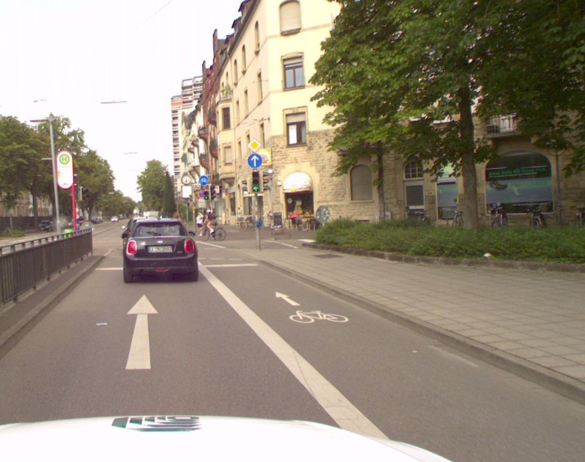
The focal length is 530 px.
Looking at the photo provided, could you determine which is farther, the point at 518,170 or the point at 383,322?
the point at 518,170

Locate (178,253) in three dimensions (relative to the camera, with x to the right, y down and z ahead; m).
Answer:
(-2.47, 0.48, 11.24)

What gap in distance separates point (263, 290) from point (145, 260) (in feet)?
8.40

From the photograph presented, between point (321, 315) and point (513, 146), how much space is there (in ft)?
79.2

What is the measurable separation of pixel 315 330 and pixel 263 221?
28.6 meters

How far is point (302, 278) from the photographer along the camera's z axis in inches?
482

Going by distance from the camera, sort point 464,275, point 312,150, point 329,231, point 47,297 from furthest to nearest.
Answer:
point 312,150
point 329,231
point 464,275
point 47,297

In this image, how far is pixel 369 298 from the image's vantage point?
911cm

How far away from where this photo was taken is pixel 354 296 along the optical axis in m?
9.46

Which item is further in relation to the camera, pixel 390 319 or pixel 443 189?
pixel 443 189

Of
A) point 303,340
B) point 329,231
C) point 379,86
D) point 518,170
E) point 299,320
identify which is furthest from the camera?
point 518,170

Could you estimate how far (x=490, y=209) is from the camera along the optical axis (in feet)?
99.4

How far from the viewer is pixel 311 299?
9538 millimetres

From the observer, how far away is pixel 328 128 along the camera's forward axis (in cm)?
3324

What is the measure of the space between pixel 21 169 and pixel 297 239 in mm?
44186

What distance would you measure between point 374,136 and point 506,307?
19.5 meters

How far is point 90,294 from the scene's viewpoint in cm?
943

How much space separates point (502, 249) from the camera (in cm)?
1204

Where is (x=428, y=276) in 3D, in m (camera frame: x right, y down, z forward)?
(2.36, 0.84, 11.09)

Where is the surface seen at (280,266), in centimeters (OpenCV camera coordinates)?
(-44, 92, 1437)

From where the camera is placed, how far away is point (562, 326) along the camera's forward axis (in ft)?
22.9

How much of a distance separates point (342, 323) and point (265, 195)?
96.9 feet

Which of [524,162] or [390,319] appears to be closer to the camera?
[390,319]
